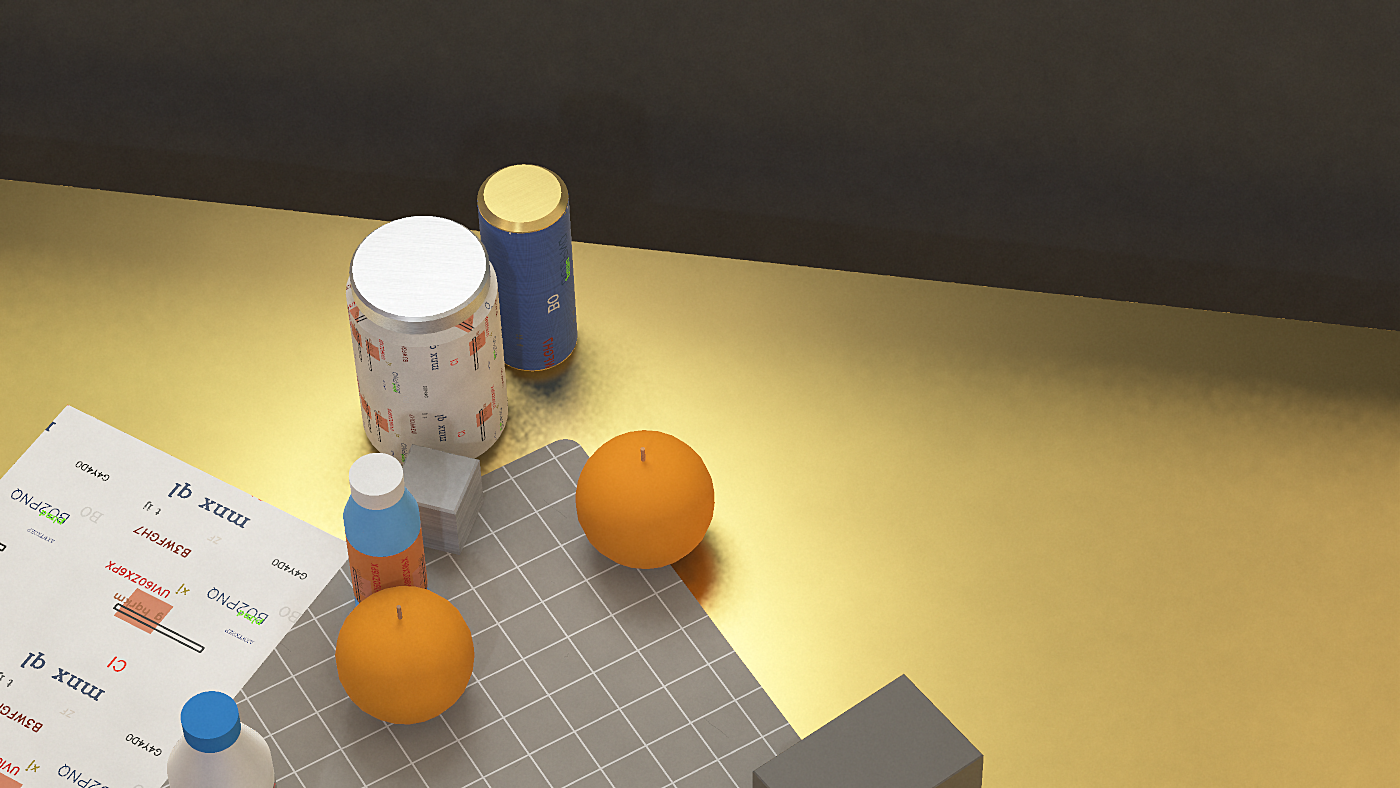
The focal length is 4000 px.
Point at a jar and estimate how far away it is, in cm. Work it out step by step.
Location: (427, 338)
Endpoints: (415, 216), (435, 449)
Apparent span = sqrt((435 - 415)**2 + (449 - 216)**2) = 234 px
Real span ~ 13.9 cm
Depth = focal length * real span / apparent span = 4000 * 13.9 / 234 = 237.6 cm
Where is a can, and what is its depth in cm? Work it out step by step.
Location: (530, 263)
Endpoints: (494, 270), (572, 264)
Apparent span = sqrt((572 - 494)**2 + (270 - 264)**2) = 78 px
Real span ~ 4.6 cm
Depth = focal length * real span / apparent span = 4000 * 4.6 / 78 = 235.9 cm
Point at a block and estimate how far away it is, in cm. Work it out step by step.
Location: (444, 495)
Endpoints: (427, 546), (450, 453)
Apparent span = sqrt((450 - 427)**2 + (546 - 453)**2) = 96 px
Real span ~ 5.6 cm
Depth = focal length * real span / apparent span = 4000 * 5.6 / 96 = 233.3 cm
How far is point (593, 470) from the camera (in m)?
2.28
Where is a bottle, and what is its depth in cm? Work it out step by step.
Location: (382, 528)
Endpoints: (345, 532), (419, 521)
Apparent span = sqrt((419 - 345)**2 + (532 - 521)**2) = 75 px
Real span ~ 4.2 cm
Depth = focal length * real span / apparent span = 4000 * 4.2 / 75 = 224.0 cm
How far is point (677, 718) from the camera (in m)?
2.24
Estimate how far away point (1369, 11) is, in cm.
235.2
